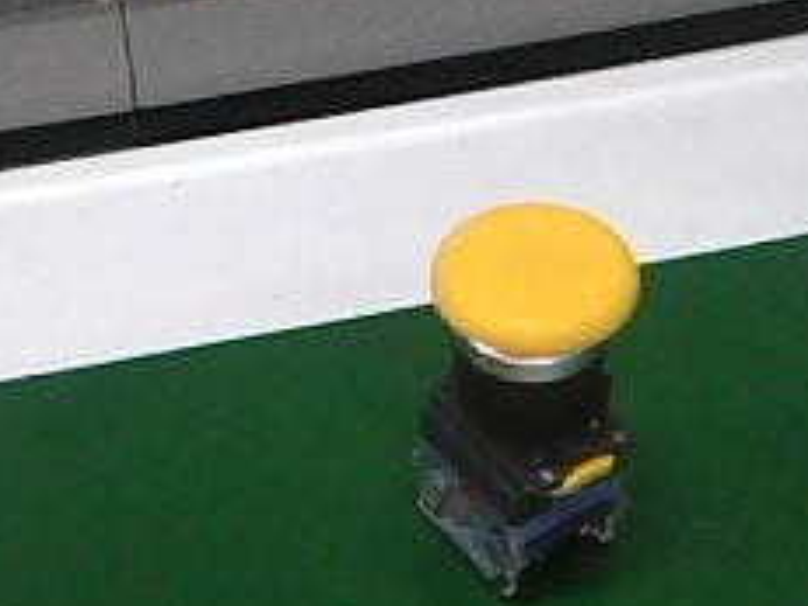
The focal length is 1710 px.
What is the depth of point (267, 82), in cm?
57.6
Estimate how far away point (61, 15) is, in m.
0.525
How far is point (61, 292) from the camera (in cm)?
52.4
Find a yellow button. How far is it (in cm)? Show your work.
Pixel: (533, 278)
Endpoints: (435, 280), (638, 280)
Span in the image = 638 - 435 = 203 px
Real span ~ 3.6 cm
Distance from the camera = focal length * real span / span in the image = 1710 * 3.6 / 203 = 30.3 cm
